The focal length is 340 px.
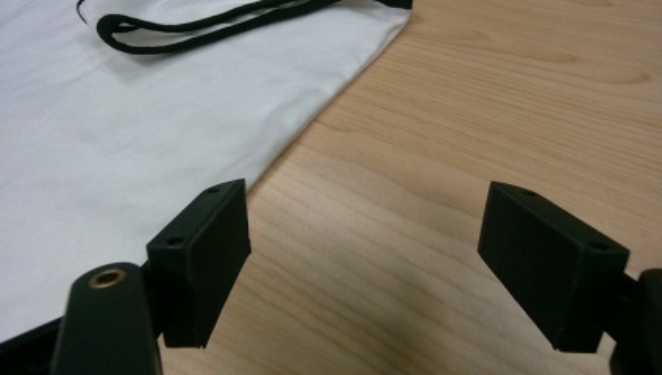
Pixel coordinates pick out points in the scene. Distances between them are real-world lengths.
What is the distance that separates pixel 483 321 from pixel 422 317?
0.02 m

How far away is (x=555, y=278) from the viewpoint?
7.0 centimetres

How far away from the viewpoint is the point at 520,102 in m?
0.16

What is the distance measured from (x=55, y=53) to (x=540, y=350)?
27.8 cm

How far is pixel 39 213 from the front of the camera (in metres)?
0.14

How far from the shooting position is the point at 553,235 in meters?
0.07

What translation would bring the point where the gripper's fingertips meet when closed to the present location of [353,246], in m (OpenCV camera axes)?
(0.000, 0.016, 0.018)

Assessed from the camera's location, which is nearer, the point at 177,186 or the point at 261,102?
the point at 177,186

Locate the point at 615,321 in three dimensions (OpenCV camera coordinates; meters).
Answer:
(0.054, 0.025, 0.064)

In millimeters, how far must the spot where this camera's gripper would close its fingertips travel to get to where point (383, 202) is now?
30

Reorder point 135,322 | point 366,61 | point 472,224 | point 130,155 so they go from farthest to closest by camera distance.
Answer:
point 366,61
point 130,155
point 472,224
point 135,322

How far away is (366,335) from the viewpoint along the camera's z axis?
114 millimetres

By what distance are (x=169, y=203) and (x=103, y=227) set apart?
27 millimetres

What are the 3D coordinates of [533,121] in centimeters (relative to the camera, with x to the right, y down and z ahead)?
(9.5, -3.1, 15.8)

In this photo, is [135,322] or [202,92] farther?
[202,92]

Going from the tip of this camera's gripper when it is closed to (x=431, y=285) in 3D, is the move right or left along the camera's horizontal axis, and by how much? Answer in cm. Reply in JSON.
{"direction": "right", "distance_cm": 2.8}

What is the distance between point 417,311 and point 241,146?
101mm

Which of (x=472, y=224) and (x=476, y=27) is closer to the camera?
(x=472, y=224)

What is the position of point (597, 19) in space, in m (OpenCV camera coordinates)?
(0.153, -0.096, 0.193)

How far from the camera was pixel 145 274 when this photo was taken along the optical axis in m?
0.07

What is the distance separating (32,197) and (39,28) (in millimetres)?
131

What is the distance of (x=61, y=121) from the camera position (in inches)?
6.62

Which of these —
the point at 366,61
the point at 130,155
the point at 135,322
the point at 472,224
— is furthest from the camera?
the point at 366,61

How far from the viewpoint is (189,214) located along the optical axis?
7.5cm

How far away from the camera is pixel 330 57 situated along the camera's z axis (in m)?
0.18

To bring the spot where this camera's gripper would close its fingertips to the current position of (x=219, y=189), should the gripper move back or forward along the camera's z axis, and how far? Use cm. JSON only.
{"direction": "back", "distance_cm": 2.5}

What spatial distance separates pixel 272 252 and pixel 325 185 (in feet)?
0.12
